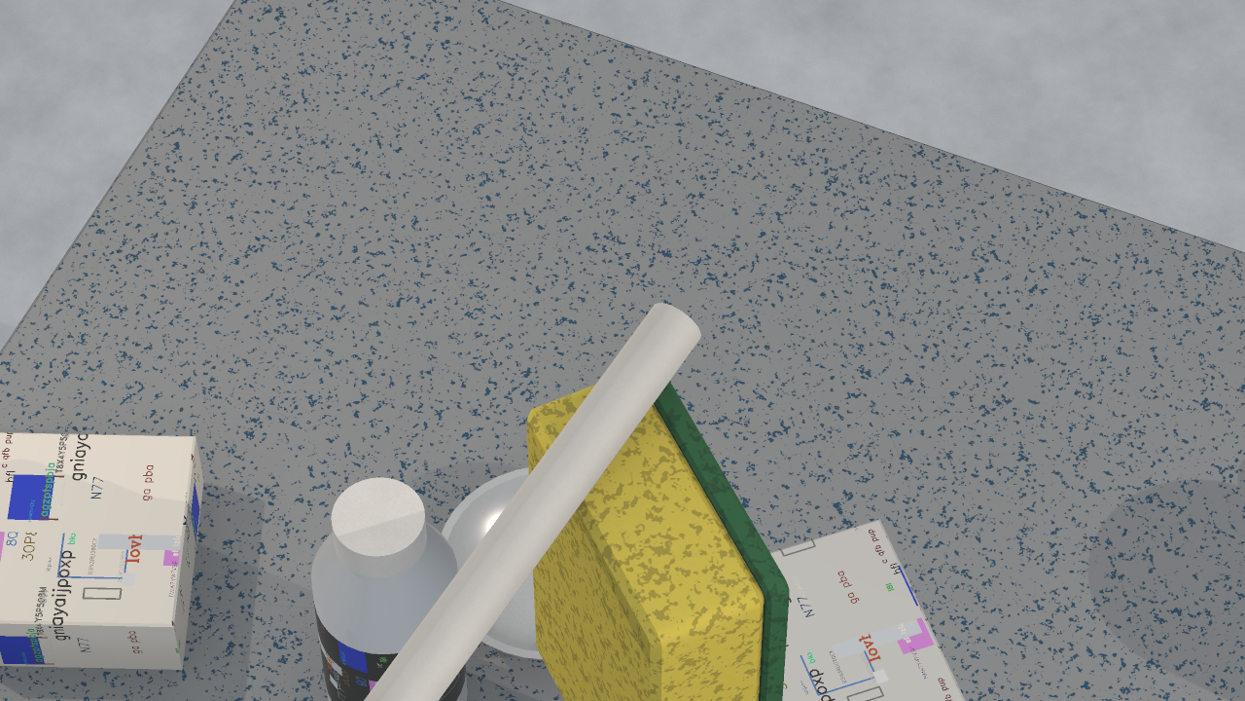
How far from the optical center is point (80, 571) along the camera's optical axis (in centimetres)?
126.3

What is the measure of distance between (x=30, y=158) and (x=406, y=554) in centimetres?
148.3

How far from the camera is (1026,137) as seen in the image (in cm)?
260.6

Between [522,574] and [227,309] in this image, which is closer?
[522,574]

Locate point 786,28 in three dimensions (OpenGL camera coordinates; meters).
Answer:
(0.119, 0.233, -2.666)

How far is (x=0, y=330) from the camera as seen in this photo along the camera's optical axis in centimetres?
251.4

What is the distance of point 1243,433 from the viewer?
4.361ft

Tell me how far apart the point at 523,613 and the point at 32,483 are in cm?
17.7

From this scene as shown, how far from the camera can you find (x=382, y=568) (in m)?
1.175

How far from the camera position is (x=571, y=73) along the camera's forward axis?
4.688 feet

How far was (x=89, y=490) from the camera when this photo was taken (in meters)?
1.282

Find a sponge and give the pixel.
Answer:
(658, 573)

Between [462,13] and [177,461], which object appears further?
[462,13]

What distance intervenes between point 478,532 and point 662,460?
1.451 ft

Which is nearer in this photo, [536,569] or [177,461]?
[536,569]

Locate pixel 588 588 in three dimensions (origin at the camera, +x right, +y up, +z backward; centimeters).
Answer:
(-0.8, -5.6, -87.1)

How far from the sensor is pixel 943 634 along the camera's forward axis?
128.1 centimetres

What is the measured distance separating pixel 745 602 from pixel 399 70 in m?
0.627
